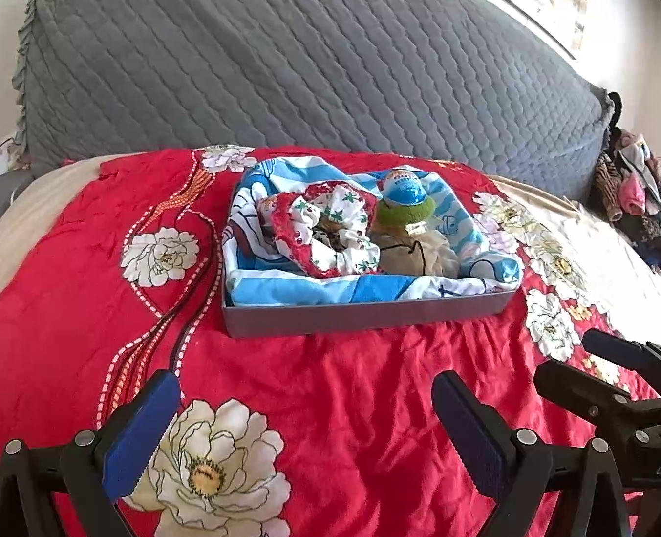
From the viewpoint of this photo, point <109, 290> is 0.23 m away.
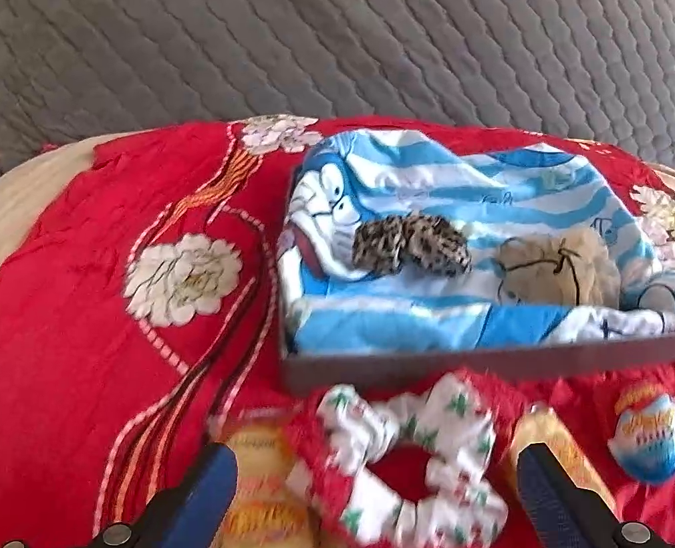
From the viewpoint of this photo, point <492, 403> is 0.18 m away.
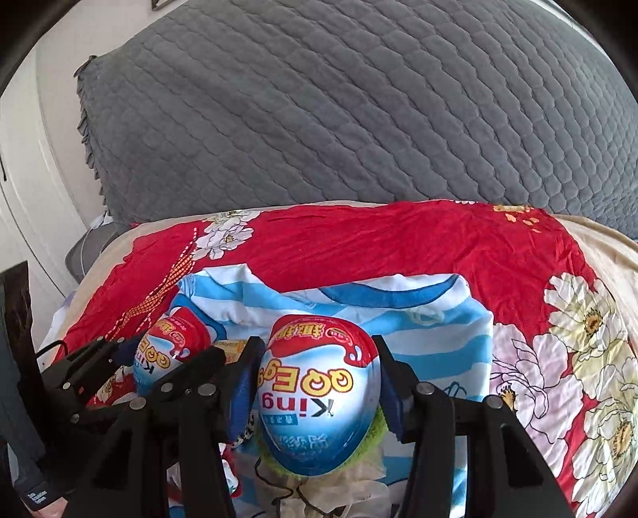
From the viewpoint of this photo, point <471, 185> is 0.37 m away.
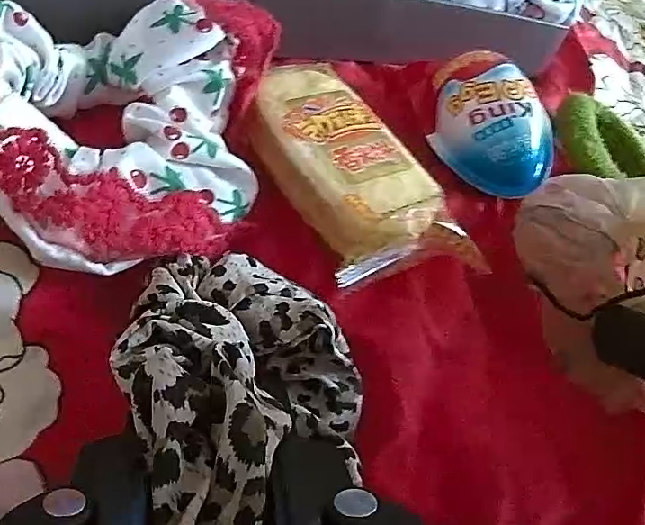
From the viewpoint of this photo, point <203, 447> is 0.09 m away.
